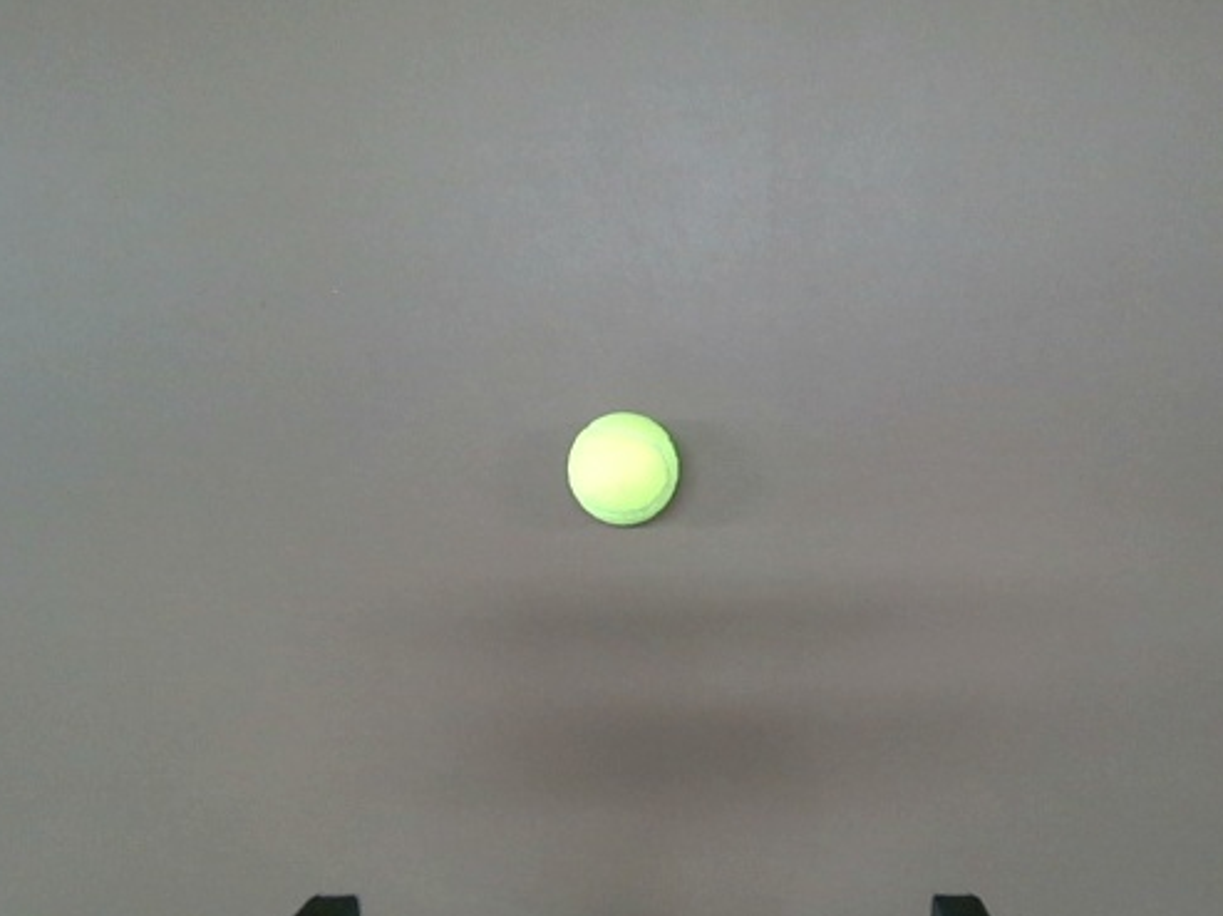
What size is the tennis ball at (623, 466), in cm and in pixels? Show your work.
Real span ≈ 6.5 cm
Opposite edges: (623, 413), (623, 525)
Apparent span = 525 - 413 = 112 px
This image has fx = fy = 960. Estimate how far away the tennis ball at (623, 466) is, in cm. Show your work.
Distance = focal length * real span / apparent span = 960 * 6.5 / 112 = 55.7 cm
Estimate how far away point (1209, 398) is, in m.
0.587
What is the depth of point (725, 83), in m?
0.562
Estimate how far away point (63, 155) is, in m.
0.581
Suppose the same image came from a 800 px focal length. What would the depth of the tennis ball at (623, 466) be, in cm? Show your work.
Distance = focal length * real span / apparent span = 800 * 6.5 / 112 = 46.4 cm
